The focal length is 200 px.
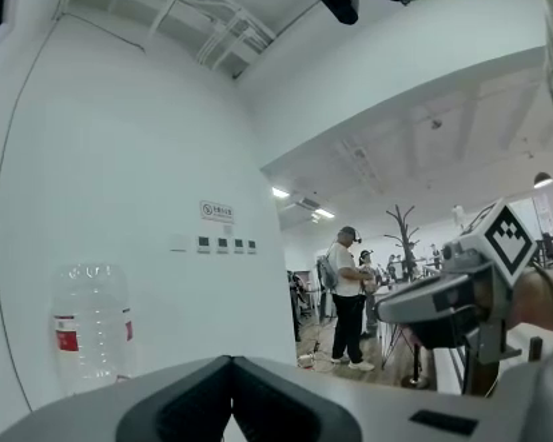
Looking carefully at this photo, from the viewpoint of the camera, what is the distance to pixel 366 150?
4144 mm

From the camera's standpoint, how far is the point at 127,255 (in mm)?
681

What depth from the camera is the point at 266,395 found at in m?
0.07

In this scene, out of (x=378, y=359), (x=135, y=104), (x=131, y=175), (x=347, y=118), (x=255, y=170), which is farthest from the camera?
(x=378, y=359)

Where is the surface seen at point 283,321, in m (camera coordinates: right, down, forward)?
(0.081, 0.741, 1.409)

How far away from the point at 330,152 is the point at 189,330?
395.6 centimetres

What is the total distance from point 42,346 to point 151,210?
2.432 feet

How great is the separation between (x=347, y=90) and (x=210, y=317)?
1730mm

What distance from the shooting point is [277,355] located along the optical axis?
1.24m

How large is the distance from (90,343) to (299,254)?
5398mm

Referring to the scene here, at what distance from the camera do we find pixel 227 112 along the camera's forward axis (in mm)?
1669

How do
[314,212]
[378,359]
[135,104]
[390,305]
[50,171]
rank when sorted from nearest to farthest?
[390,305], [50,171], [135,104], [378,359], [314,212]

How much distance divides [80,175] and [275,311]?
4.650ft

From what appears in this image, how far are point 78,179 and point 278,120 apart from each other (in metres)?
1.57

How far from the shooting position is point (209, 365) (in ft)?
0.26

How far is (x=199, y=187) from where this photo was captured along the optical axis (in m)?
1.14

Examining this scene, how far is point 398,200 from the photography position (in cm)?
546.3

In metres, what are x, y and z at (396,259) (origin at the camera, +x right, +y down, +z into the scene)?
(3.006, 0.851, 4.869)

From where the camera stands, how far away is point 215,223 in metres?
1.16

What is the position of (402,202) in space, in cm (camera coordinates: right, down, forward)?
(342.8, -58.8, 540.9)

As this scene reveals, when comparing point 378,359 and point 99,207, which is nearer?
point 99,207

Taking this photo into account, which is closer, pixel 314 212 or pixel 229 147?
pixel 229 147

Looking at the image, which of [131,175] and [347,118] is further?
[347,118]
